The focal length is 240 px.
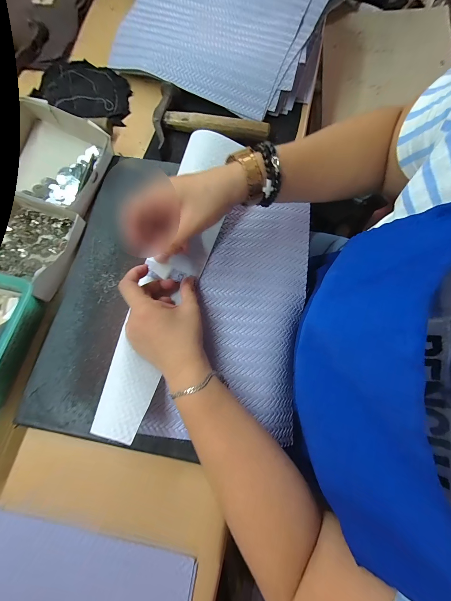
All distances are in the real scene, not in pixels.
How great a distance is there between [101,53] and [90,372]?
2.423 ft

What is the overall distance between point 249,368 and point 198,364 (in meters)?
0.072

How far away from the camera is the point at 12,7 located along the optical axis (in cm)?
49.7

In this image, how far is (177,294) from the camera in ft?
1.039

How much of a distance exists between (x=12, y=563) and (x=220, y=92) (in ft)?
3.045

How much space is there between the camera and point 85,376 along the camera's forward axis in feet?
0.958

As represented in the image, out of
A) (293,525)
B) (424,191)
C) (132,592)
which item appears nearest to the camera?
(424,191)

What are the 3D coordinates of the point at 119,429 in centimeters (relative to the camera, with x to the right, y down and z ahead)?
(-10.4, 12.7, 23.1)

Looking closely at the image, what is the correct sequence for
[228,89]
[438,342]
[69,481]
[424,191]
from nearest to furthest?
[438,342], [424,191], [69,481], [228,89]

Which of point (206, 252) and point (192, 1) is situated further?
point (192, 1)

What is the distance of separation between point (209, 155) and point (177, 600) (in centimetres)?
89.6

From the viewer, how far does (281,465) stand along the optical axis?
0.219m

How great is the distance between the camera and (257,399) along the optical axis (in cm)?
28.0

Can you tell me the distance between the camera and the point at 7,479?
10.78 inches

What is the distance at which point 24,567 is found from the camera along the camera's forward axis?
1.429 ft

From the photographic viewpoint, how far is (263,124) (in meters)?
0.392

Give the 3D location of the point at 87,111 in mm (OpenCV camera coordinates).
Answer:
(-254, -349, 434)

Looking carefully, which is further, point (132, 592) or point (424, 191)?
point (132, 592)

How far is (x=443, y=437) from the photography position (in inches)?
5.18

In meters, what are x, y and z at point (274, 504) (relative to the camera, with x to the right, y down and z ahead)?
(0.042, 0.173, 0.200)

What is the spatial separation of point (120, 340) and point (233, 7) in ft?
1.980

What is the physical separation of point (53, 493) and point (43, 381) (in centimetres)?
12.9
